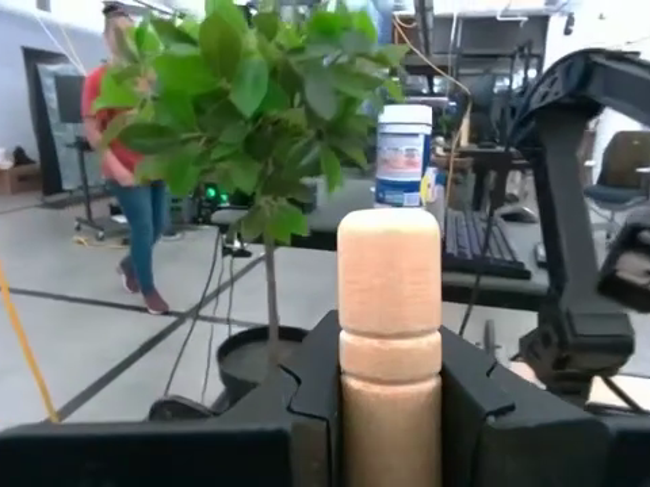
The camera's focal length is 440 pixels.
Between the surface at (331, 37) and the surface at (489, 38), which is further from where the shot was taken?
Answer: surface at (489, 38)
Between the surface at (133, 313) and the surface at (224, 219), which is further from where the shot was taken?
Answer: surface at (133, 313)
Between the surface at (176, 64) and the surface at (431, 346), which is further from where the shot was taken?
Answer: surface at (176, 64)
